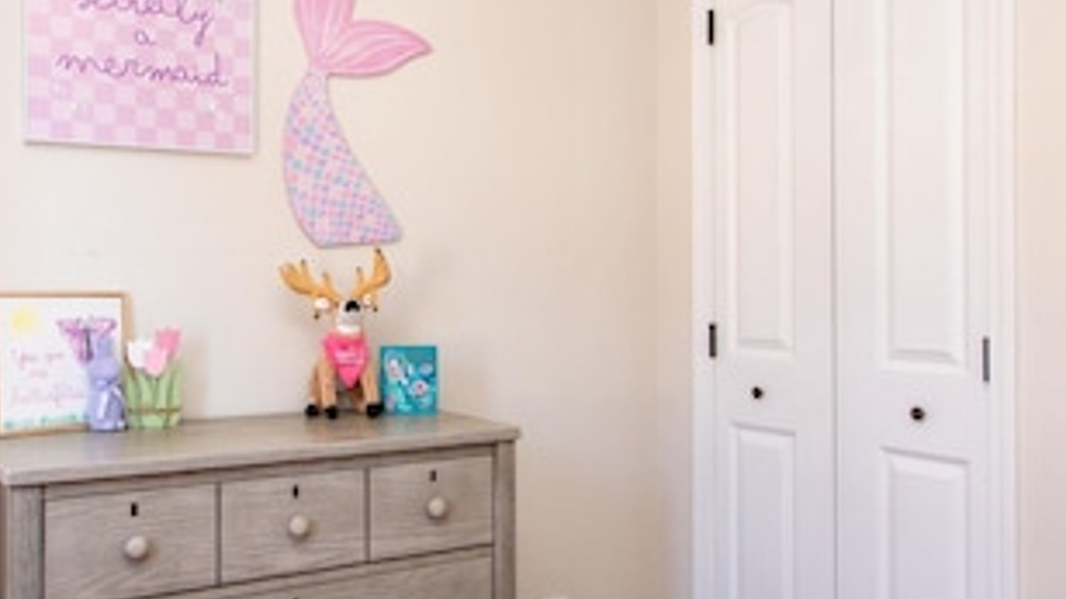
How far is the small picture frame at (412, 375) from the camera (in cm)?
244.1
